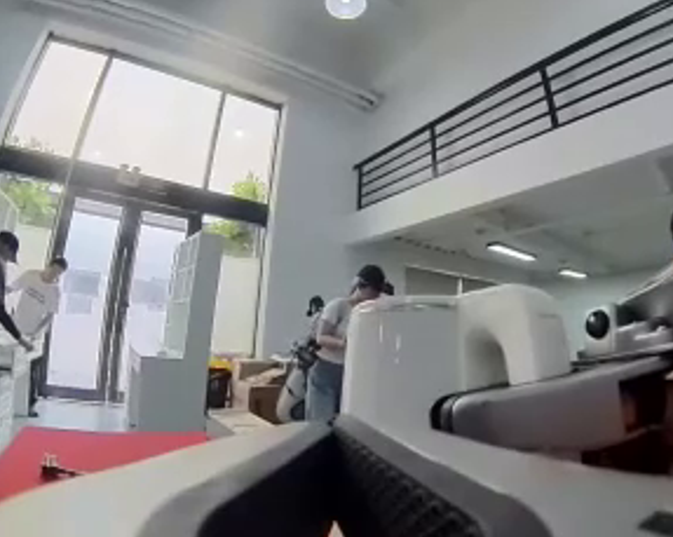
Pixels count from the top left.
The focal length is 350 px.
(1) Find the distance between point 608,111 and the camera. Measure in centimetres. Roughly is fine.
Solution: 217
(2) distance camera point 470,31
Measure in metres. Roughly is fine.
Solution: 3.49
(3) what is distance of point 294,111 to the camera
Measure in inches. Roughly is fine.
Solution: 173
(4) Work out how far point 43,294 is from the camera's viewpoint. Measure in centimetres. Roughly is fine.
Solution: 274
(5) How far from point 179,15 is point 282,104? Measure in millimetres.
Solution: 1715
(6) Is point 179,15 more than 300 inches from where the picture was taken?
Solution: No.
